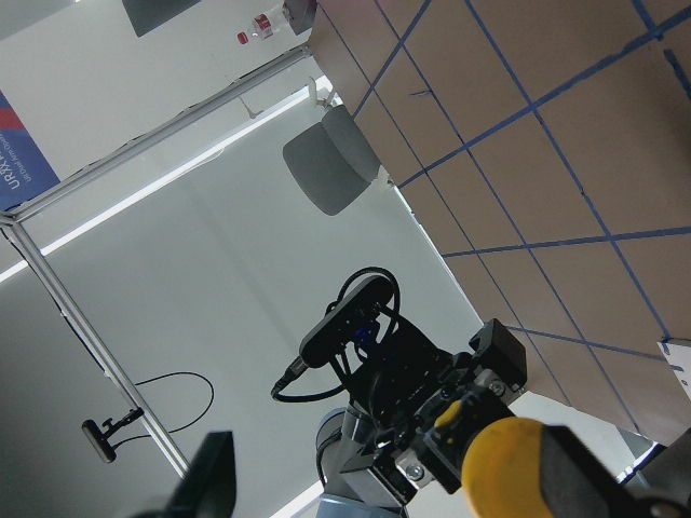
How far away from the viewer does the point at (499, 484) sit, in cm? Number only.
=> 16.2
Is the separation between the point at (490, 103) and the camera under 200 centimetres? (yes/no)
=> Yes
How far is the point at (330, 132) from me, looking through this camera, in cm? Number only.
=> 237.5
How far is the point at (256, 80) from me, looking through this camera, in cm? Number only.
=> 145.1
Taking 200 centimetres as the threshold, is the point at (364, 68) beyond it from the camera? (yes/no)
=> No
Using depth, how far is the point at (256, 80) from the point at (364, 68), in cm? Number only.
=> 40.3
